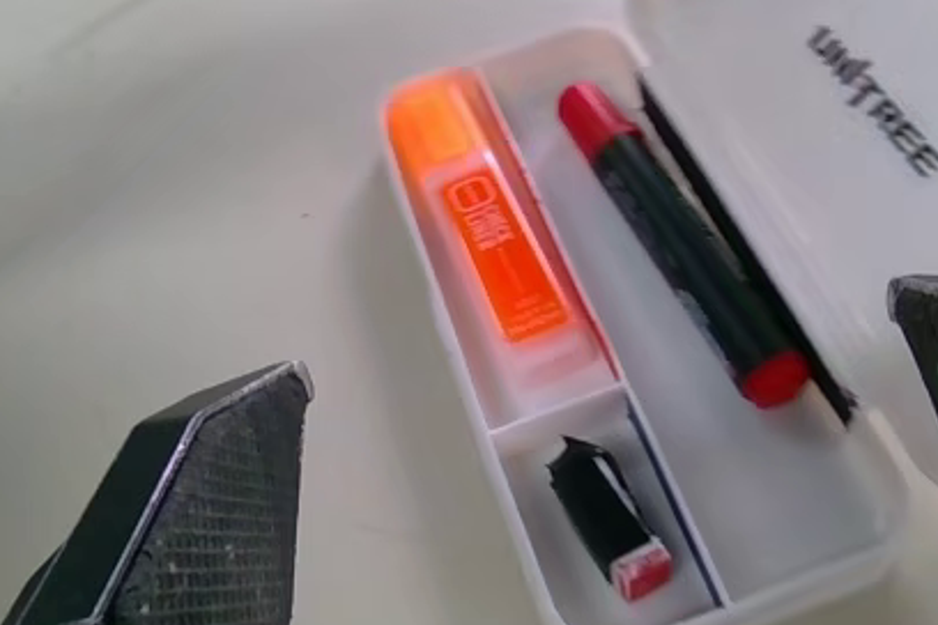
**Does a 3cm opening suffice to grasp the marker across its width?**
Yes.

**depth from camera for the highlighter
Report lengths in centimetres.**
25cm.

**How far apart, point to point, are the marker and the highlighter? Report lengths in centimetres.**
6cm.

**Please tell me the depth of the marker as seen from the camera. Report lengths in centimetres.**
24cm.

